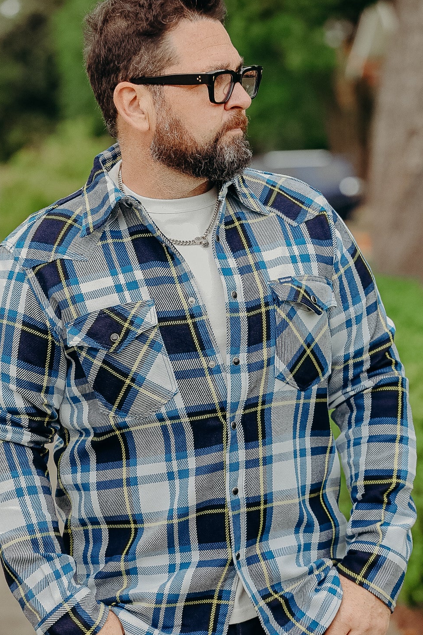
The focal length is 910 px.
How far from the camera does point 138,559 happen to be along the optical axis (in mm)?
1913

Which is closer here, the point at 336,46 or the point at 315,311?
the point at 315,311

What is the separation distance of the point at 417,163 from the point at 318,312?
6.11m

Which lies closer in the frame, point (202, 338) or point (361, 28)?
point (202, 338)

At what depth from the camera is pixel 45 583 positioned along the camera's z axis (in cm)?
184

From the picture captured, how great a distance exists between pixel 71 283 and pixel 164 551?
1.96ft

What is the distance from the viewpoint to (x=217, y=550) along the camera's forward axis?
1.93 meters

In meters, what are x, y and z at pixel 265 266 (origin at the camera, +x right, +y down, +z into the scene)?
(0.12, -0.11, 2.02)

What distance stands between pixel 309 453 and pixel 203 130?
0.75 m

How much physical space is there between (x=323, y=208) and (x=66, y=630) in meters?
1.08

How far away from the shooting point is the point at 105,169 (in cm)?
215

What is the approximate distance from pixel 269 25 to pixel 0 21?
26.0m

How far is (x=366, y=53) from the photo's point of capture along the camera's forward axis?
2422 centimetres

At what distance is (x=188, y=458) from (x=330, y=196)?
23220 mm

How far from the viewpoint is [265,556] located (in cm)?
193

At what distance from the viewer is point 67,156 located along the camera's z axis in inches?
737

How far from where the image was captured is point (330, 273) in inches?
81.0

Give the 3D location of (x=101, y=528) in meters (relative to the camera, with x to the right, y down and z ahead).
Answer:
(-0.24, 0.45, 1.95)

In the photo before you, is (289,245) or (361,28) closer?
(289,245)

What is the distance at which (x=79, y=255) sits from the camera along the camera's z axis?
1957 mm

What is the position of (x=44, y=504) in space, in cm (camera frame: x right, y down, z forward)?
(-35, 40, 193)
